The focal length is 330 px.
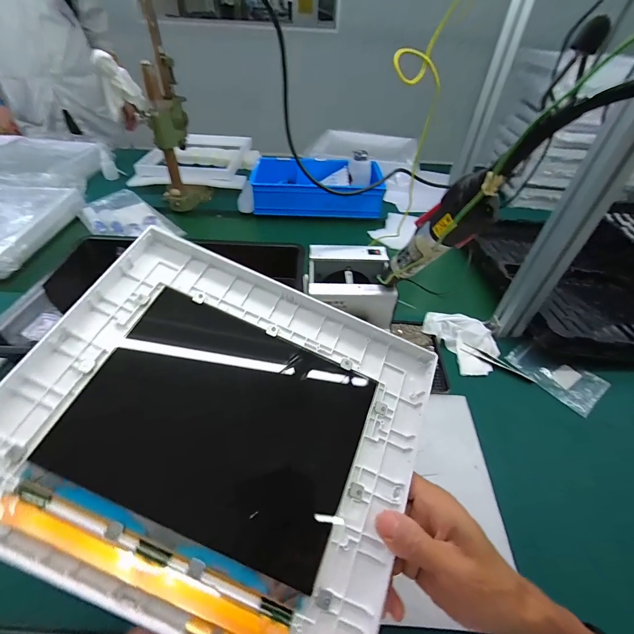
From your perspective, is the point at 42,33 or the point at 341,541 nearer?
the point at 341,541

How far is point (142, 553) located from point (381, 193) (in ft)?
2.840

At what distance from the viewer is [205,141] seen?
1.126m

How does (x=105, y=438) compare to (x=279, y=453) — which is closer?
(x=105, y=438)

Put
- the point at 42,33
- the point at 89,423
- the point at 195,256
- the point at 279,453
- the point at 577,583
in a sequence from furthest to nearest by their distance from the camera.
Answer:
the point at 42,33
the point at 279,453
the point at 89,423
the point at 577,583
the point at 195,256

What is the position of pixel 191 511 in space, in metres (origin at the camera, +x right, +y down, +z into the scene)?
(-0.333, 0.516, 0.883)

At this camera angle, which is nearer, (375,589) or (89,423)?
(375,589)

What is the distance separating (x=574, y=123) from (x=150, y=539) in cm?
110.1

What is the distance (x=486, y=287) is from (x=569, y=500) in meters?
0.411

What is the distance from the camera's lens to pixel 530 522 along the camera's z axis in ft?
2.079

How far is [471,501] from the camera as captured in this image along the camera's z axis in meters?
0.424

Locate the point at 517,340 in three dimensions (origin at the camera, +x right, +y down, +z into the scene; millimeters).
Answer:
(365, 43, 604)

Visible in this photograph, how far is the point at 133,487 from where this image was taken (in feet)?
2.657

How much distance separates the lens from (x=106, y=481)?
0.763 m

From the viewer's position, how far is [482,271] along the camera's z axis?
28.29 inches

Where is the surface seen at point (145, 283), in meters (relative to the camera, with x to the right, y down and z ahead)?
(-0.159, -0.031, 0.309)

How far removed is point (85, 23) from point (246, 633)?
1950 mm

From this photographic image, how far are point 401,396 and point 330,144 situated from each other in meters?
1.056

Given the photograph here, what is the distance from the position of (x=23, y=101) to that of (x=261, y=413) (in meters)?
1.525

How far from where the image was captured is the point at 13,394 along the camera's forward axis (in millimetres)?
249

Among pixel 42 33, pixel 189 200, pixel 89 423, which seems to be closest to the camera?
pixel 89 423

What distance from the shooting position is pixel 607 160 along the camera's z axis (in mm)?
382

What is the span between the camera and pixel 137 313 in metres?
0.295
